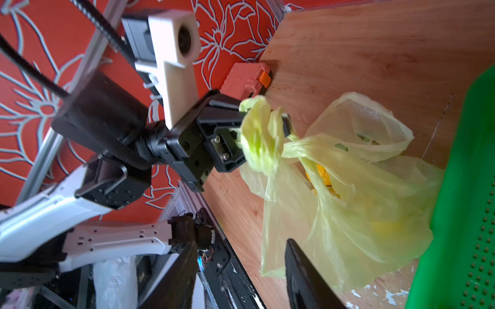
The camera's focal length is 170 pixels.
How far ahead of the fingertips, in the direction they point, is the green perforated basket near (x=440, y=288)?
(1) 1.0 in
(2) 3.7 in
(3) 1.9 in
3
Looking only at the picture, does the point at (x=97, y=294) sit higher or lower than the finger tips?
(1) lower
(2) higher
1
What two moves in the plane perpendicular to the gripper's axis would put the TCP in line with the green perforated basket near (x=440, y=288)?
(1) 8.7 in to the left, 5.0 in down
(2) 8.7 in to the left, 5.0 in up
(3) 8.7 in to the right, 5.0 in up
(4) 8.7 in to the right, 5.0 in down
4
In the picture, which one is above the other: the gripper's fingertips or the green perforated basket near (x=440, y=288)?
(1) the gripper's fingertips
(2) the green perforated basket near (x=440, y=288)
1
